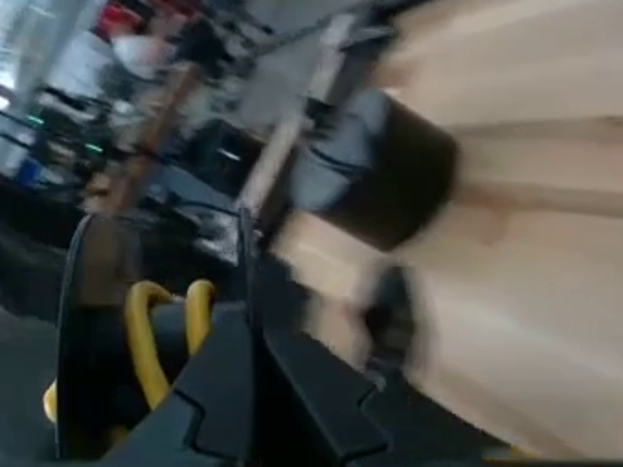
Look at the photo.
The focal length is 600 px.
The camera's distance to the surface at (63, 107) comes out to 3.47 m.
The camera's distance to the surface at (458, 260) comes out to 0.41 m.
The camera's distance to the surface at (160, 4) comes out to 4.49 m.
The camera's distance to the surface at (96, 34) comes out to 4.54 m.
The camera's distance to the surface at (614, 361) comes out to 0.29 m.
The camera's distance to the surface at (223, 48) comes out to 4.43 m.
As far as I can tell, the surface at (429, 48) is 0.59 m from the camera.
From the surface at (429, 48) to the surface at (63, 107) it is 3.36 m.
